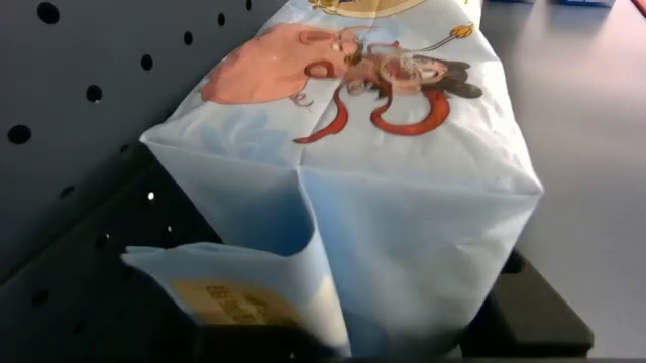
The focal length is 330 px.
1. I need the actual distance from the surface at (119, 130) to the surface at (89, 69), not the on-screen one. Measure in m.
0.023 meters
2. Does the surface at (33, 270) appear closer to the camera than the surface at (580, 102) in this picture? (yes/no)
Yes
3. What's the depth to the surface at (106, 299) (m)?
0.134 meters
